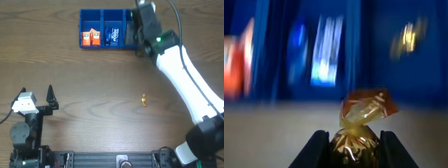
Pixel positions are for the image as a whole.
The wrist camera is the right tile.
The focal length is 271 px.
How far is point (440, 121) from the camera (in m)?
0.301
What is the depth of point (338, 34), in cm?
31.7
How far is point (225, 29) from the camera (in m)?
0.355
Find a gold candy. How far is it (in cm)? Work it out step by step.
Position in the image: (407, 40)
Edge pixels: (392, 57), (426, 19)
Apparent span = √((426 - 392)² + (57 - 19)²) = 51 px
Real span ≈ 6.3 cm
Depth = focal length · real span / apparent span = 271 · 6.3 / 51 = 33.5 cm
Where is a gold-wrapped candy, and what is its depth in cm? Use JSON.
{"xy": [358, 134], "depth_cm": 9.0}
